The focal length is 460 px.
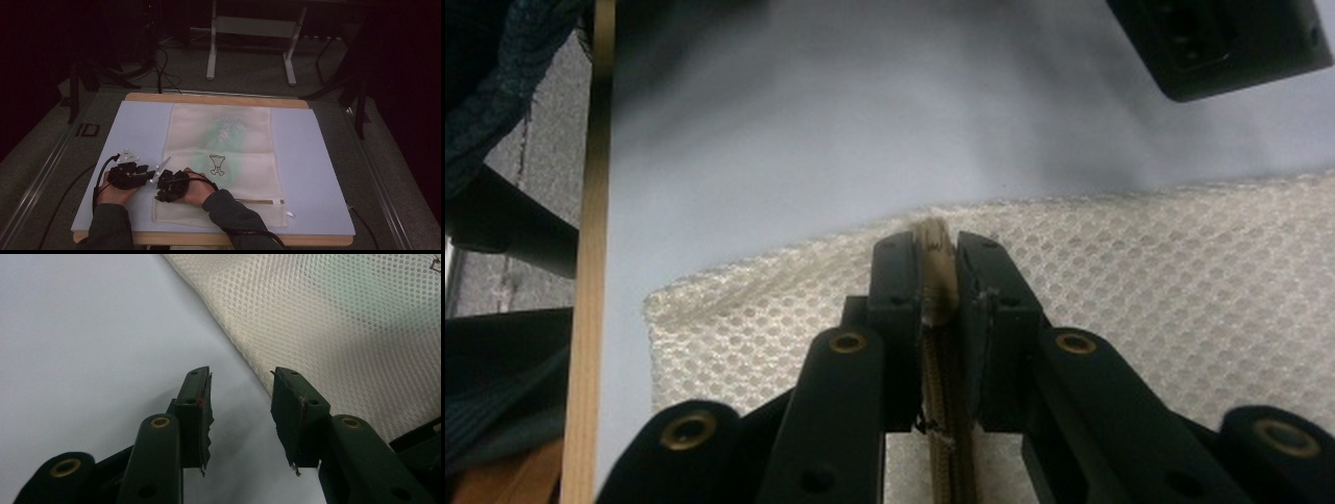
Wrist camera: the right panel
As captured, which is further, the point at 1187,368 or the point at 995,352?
the point at 1187,368

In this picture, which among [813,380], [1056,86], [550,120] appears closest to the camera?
[813,380]

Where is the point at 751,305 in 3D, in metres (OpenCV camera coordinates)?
(-0.036, 0.014, 0.120)

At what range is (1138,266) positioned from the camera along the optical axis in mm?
111

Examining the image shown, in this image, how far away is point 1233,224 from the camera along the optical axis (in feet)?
0.36

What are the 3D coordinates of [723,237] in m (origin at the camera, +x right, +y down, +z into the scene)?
(-0.048, -0.004, 0.133)

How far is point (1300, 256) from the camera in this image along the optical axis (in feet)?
0.34

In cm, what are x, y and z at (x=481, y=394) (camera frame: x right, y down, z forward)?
(-19.2, 6.7, 21.4)

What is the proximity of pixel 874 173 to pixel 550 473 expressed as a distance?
7.68 inches

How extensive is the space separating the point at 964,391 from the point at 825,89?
101 mm

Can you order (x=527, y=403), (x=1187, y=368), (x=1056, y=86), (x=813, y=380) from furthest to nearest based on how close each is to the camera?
(x=527, y=403), (x=1056, y=86), (x=1187, y=368), (x=813, y=380)

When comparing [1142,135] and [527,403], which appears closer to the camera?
[1142,135]

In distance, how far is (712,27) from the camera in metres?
0.15

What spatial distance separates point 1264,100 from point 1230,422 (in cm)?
10.5

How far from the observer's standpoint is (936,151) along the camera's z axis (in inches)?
5.09

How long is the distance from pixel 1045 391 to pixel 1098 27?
11.5cm

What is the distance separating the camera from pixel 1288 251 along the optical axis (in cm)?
10.5

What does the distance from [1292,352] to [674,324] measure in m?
0.15

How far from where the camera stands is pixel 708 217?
0.443 feet

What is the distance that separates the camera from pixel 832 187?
0.13m

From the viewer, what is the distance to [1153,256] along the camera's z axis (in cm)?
11.1

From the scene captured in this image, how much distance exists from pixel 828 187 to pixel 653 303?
0.06m

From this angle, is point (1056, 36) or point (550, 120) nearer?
point (1056, 36)
